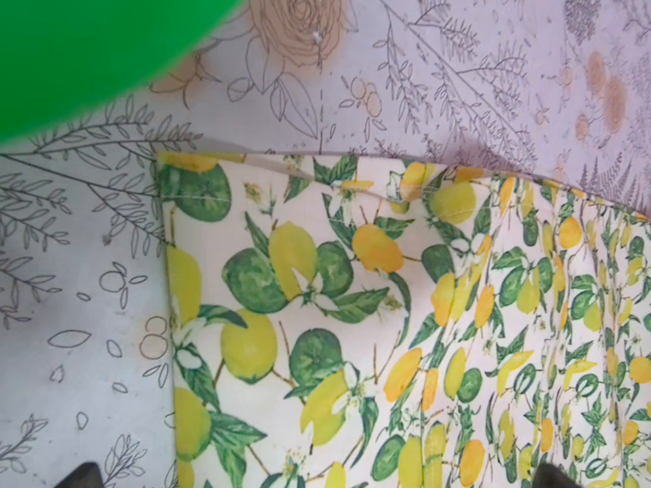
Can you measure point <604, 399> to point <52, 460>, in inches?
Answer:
14.4
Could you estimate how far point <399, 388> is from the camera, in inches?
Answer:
7.3
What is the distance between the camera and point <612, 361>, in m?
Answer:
0.356
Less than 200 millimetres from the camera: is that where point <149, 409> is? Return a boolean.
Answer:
True
